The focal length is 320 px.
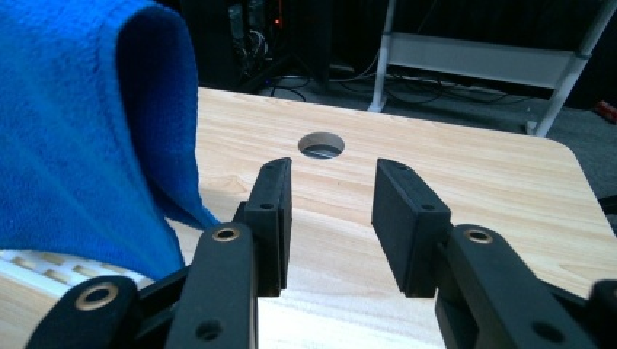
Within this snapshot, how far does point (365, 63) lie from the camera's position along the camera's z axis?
1877 millimetres

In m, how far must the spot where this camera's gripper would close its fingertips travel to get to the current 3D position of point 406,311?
0.132

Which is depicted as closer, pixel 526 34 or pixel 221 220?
pixel 221 220

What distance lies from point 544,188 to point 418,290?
0.276 metres

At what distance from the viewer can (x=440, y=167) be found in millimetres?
309

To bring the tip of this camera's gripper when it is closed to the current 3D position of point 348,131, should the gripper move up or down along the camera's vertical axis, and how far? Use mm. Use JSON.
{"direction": "up", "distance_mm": 58}

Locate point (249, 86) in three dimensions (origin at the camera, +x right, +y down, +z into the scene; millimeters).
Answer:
(-301, -465, 1650)

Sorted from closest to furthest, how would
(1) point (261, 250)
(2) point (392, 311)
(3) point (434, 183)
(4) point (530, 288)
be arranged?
(4) point (530, 288) → (1) point (261, 250) → (2) point (392, 311) → (3) point (434, 183)

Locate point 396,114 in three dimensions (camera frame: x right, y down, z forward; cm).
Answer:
(45.5, -31.3, 160.8)

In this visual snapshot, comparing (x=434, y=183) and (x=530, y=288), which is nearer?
(x=530, y=288)

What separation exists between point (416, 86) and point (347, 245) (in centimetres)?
179.0

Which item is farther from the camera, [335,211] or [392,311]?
[335,211]

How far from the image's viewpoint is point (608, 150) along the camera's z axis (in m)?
1.373

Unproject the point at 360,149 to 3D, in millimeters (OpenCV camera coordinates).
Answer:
(56, -28, 336)

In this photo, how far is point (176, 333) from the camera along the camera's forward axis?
4.7 centimetres

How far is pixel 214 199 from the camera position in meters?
0.283

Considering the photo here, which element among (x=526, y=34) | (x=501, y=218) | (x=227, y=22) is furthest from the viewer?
(x=526, y=34)

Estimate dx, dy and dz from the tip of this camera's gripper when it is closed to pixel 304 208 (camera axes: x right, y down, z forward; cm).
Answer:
(-1.1, 2.0, 16.0)

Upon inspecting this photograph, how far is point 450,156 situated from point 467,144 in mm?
32

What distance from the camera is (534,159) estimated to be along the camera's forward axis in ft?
1.041

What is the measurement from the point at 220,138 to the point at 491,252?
1.070 feet

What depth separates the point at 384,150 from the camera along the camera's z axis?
33.3 cm

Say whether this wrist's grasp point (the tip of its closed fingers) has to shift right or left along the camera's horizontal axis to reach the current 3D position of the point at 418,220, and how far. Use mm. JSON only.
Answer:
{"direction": "right", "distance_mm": 18}

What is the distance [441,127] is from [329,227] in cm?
20.1

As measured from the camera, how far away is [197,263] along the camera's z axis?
6.2 centimetres

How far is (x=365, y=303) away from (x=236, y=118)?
0.887ft

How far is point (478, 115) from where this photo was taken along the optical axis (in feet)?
5.205
